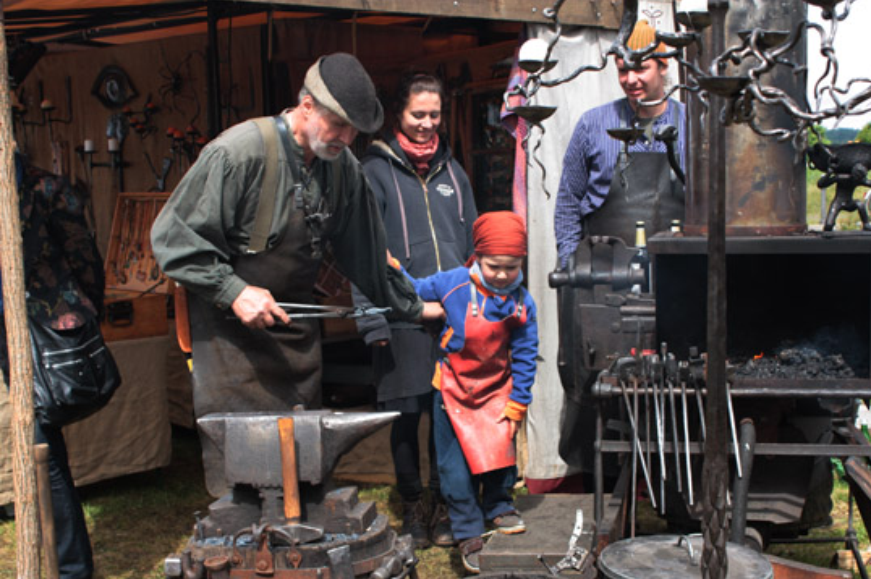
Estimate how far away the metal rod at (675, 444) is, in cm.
320.7
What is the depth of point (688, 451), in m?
3.155
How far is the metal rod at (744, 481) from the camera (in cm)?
322.5
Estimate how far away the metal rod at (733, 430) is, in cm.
320.3
